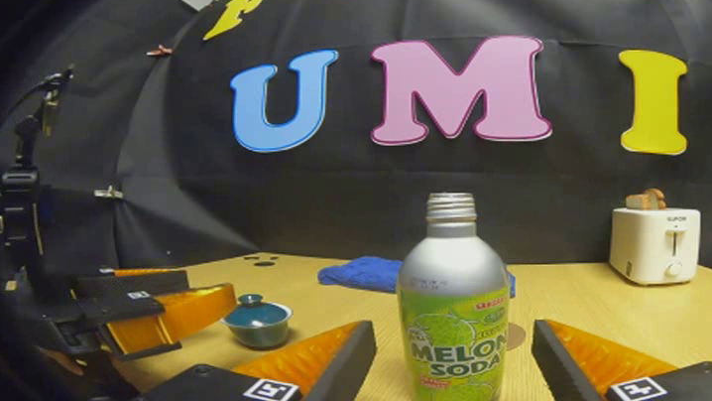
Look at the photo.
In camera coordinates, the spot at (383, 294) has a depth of 475 mm.
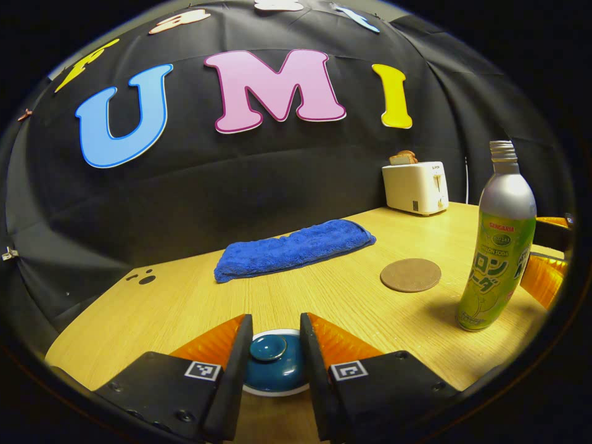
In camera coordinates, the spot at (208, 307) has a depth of 279 mm.
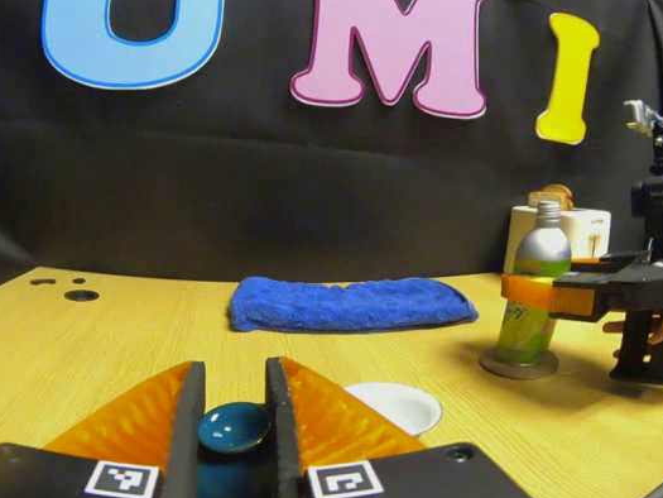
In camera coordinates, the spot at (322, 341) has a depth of 499 mm.
